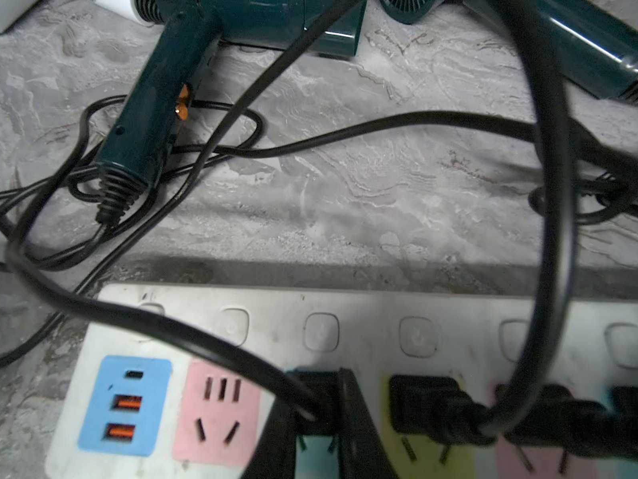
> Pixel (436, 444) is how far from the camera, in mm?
99 mm
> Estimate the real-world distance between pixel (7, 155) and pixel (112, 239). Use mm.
122 mm
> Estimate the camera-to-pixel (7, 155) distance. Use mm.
200 mm
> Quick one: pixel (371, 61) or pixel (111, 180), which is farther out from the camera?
pixel (371, 61)
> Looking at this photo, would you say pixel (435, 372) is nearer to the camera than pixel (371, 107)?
yes
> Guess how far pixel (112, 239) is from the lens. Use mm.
170 mm
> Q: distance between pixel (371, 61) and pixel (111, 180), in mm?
197 mm
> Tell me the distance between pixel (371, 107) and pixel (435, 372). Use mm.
164 mm
